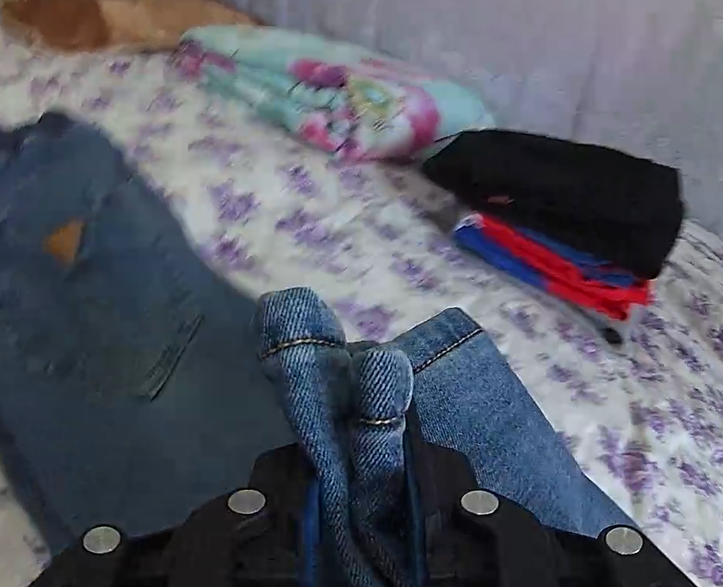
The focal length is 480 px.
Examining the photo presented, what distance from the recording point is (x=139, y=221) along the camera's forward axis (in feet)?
0.803

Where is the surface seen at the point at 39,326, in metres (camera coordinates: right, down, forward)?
(-0.143, 0.015, 0.177)

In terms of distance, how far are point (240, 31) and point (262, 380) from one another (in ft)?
2.392

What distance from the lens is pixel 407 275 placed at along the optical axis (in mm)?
417

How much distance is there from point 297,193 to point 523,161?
24.6 centimetres

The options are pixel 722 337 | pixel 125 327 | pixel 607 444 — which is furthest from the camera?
pixel 722 337

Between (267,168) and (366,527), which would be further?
(267,168)

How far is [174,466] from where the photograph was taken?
0.163 metres

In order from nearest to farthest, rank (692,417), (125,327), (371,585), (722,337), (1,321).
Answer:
(371,585) → (1,321) → (125,327) → (692,417) → (722,337)

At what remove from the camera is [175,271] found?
24.2cm

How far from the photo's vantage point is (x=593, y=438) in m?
0.313

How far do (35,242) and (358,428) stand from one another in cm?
20.8

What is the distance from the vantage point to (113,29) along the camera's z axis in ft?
2.101

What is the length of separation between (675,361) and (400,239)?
402 mm

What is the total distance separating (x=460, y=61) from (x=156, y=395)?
0.887 metres

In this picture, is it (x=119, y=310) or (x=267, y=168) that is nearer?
(x=119, y=310)

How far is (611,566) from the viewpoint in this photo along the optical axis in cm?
5.7

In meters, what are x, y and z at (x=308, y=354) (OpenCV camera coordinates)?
(-0.012, 0.013, 0.103)

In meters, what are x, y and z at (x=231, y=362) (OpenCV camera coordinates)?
(-0.062, 0.033, 0.221)

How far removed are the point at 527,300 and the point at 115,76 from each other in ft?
1.998

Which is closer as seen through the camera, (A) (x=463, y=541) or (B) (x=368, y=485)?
(A) (x=463, y=541)

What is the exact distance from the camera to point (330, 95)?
574 mm

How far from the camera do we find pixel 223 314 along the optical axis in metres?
0.242
